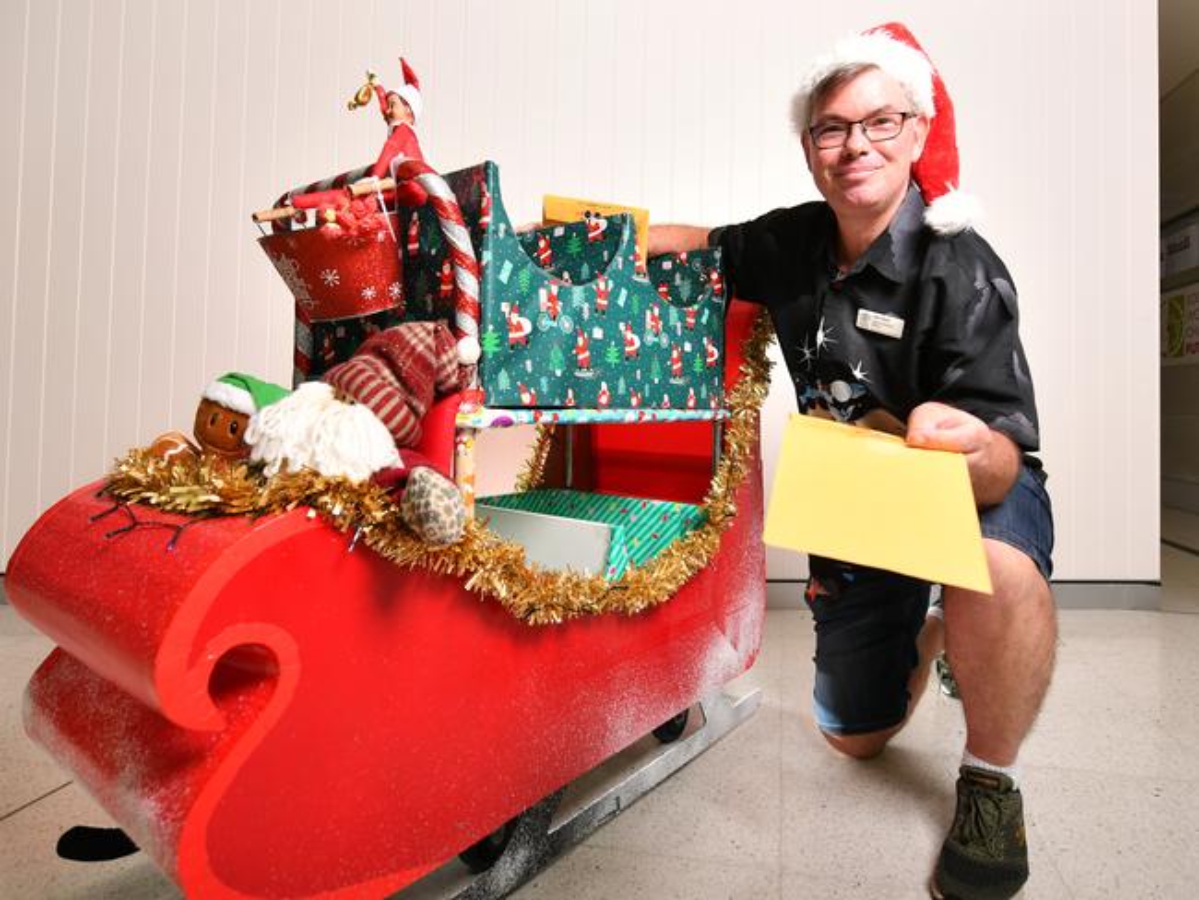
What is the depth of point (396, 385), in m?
0.673
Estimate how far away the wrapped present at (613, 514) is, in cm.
105.1
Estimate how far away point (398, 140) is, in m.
0.851
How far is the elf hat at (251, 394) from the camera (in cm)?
67.0
